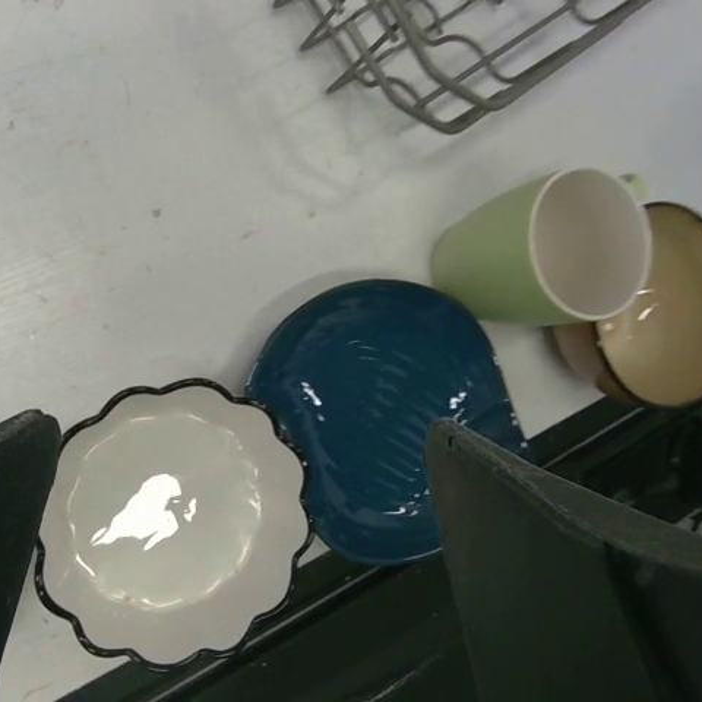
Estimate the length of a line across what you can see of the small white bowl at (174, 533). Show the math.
Actual size ≈ 14.0 cm
Opposite edges: (141, 662), (215, 383)
Apparent size = √((215 − 141)² + (662 − 383)²) = 289 px
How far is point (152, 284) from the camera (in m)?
0.351
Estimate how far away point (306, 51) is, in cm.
38.3
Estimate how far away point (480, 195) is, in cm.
42.4
